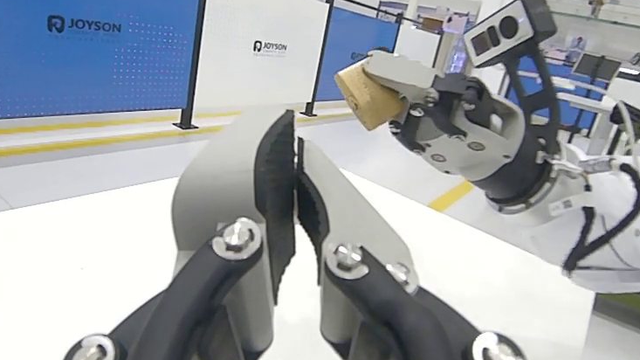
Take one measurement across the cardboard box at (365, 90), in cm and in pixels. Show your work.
Actual size ≈ 4.7 cm
Endpoints: (348, 67), (389, 122)
Size in the image = √((389 − 348)² + (122 − 67)²) = 69 px
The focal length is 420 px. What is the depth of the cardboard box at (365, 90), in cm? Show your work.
Distance from the camera = focal length × actual size / size in the image = 420 × 4.7 / 69 = 28.6 cm
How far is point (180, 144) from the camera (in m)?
2.48
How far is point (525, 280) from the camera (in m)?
0.60
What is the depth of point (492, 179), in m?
0.31
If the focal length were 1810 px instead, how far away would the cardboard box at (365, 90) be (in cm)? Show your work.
Distance from the camera = focal length × actual size / size in the image = 1810 × 4.7 / 69 = 123.3 cm
